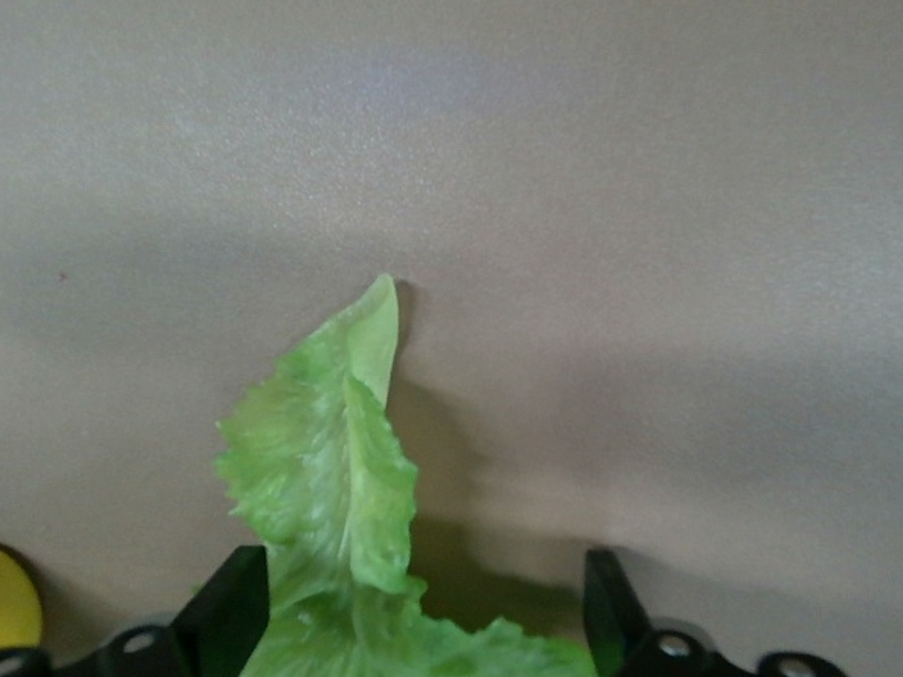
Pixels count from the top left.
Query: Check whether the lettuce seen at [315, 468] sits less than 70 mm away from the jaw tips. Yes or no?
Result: Yes
